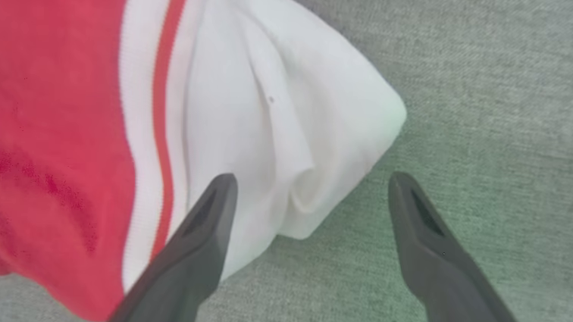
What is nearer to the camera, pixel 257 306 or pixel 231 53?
pixel 231 53

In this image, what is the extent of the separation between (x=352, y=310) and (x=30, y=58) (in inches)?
5.34

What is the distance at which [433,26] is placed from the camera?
11.3 centimetres

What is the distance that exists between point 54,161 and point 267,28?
0.084 m

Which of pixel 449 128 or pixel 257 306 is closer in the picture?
pixel 449 128

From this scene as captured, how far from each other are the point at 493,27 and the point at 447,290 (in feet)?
0.268

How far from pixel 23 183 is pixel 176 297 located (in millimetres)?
92

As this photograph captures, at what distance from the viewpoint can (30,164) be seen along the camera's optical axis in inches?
5.14

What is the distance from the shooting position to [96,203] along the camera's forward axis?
127 millimetres

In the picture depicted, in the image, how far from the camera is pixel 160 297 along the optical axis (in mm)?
72

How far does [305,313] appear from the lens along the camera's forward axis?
133 mm

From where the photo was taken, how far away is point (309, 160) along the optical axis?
4.29 inches

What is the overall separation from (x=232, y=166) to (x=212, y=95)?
0.86 inches

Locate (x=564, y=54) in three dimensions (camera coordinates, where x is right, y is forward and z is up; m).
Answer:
(0.085, 0.108, 0.032)

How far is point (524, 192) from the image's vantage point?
114 millimetres

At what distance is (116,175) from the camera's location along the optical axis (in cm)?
12.4

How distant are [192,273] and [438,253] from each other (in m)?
0.051

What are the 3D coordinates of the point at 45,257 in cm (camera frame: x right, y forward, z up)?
(-8.0, 13.1, -3.2)

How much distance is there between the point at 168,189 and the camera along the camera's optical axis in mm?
120

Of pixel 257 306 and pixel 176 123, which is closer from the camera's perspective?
pixel 176 123

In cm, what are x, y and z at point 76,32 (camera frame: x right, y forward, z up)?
(-6.6, 11.7, 4.0)
